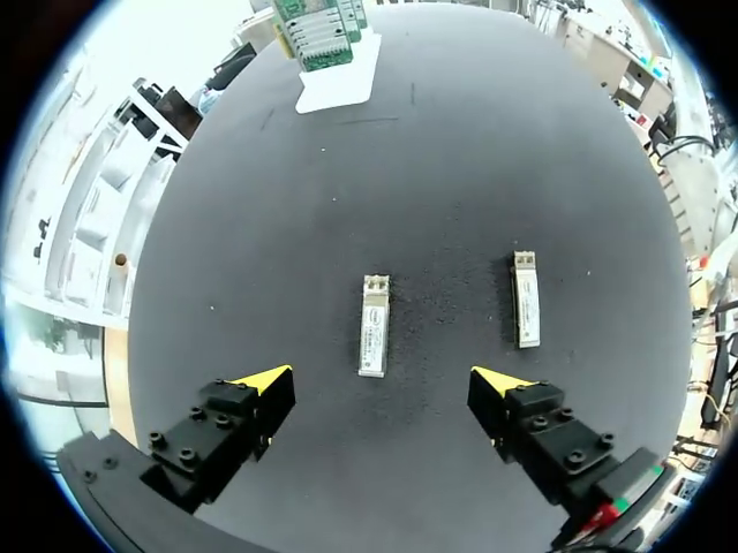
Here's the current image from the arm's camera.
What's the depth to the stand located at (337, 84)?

It's about 20.4 centimeters away.

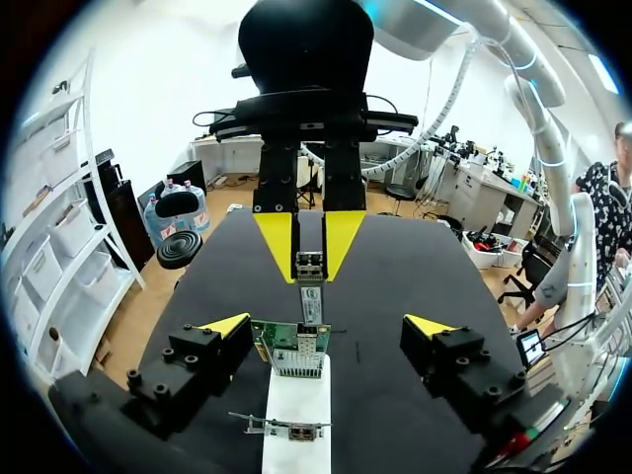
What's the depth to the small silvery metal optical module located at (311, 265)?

It's about 11.0 centimeters away.

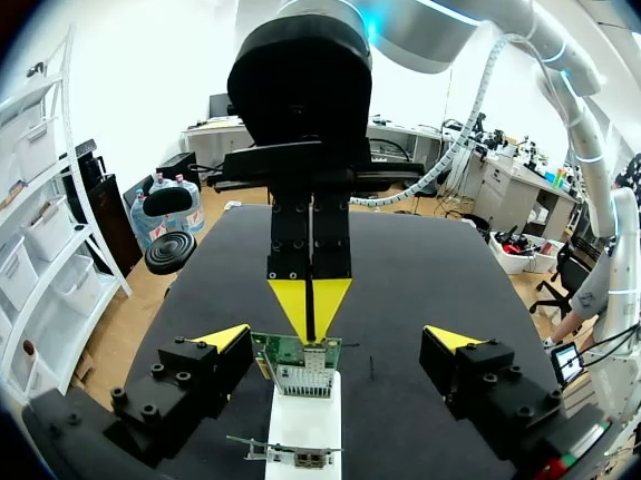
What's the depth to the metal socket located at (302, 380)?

It's about 18.8 centimeters away.

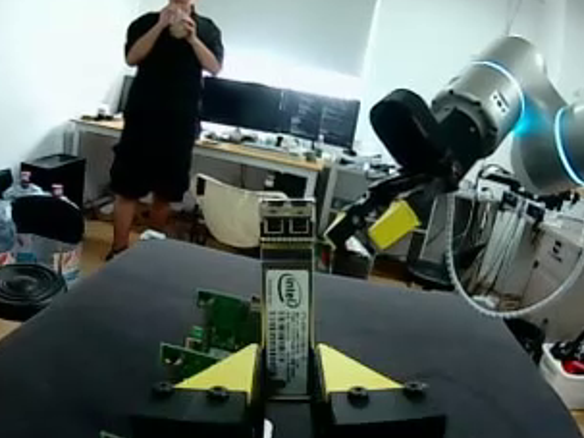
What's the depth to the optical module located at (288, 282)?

It's about 11.9 centimeters away.

